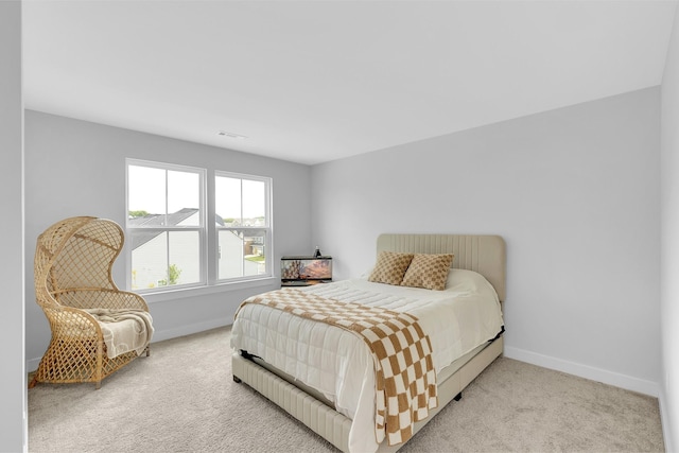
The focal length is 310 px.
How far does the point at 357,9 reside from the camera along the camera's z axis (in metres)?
1.58

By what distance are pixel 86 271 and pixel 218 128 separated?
200cm

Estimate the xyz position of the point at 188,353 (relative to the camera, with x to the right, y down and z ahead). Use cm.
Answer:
(-163, 137, 332)

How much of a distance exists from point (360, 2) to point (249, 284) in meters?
3.90

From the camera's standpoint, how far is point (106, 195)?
134 inches

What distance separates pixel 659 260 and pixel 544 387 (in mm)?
1361

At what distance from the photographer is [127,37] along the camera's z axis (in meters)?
1.81

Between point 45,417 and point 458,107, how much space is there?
411 cm

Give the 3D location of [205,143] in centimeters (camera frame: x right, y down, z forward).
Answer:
(-178, -110, 410)

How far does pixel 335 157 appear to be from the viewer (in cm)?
489

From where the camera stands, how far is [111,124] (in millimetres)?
3367

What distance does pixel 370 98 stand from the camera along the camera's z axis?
2670 mm

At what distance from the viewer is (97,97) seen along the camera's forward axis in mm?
2641

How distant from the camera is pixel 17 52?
115cm

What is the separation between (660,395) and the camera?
2.34 meters

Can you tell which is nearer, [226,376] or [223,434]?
[223,434]

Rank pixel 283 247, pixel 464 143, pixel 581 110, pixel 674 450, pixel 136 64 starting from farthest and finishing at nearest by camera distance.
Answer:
pixel 283 247 > pixel 464 143 > pixel 581 110 > pixel 136 64 > pixel 674 450

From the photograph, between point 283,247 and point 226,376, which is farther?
point 283,247

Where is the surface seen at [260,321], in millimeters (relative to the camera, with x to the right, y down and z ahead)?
(-629, 760, 2461)

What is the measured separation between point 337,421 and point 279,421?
0.59m

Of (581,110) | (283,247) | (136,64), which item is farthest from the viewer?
(283,247)

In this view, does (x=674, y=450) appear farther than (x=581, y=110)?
No

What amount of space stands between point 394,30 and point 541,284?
2721mm
